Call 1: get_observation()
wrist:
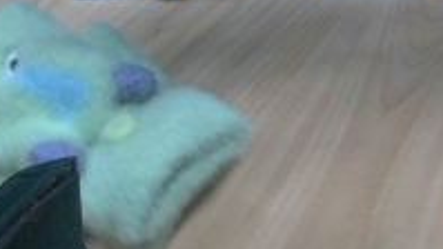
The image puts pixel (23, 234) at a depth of 2.9 inches.
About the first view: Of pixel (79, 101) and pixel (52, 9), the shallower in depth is pixel (79, 101).
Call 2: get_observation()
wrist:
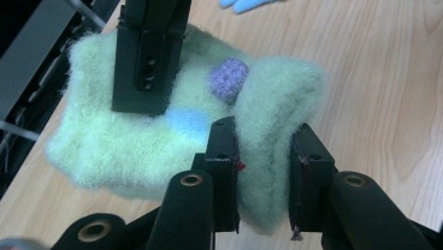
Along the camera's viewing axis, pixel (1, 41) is 54.4 inches out.
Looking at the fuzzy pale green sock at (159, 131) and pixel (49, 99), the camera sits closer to the fuzzy pale green sock at (159, 131).
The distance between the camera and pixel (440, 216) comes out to 6.2 inches.
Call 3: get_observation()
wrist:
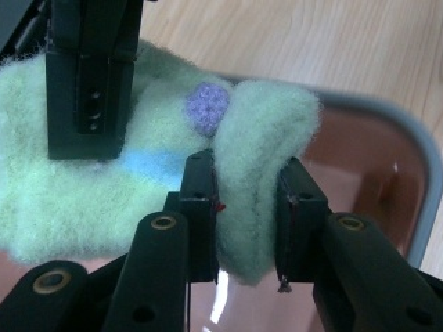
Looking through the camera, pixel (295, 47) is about 10.6 inches away.
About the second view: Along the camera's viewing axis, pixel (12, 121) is 56.4 inches out.
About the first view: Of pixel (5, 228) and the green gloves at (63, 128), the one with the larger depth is the green gloves at (63, 128).
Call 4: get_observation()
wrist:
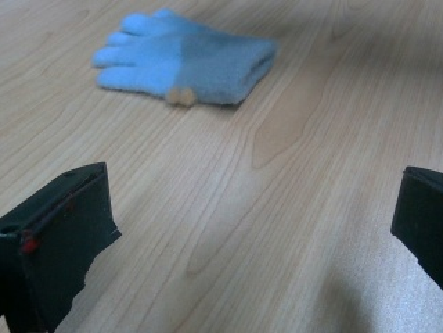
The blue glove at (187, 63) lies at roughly 7.4 inches from the camera.
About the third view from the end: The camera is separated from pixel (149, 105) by 3.9 inches.
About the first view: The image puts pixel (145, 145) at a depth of 6.4 inches.
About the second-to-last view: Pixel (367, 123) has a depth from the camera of 8.1 inches.
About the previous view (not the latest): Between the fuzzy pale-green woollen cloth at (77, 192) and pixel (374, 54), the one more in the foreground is the fuzzy pale-green woollen cloth at (77, 192).
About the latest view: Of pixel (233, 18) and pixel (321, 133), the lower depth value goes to pixel (321, 133).
